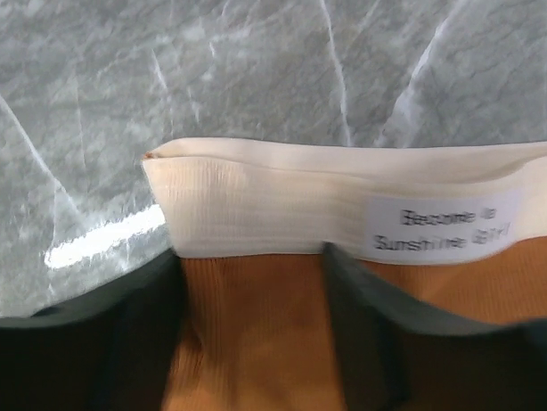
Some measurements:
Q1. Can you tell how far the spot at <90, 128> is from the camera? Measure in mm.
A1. That's 150 mm.

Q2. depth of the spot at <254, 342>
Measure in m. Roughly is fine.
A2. Depth: 0.15 m.

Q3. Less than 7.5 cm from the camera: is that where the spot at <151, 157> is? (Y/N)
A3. N

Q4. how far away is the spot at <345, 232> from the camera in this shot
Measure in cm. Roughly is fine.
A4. Depth: 15 cm.

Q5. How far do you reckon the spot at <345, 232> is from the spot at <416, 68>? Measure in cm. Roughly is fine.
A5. ~8 cm

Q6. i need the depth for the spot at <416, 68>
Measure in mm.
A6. It's 149 mm away.

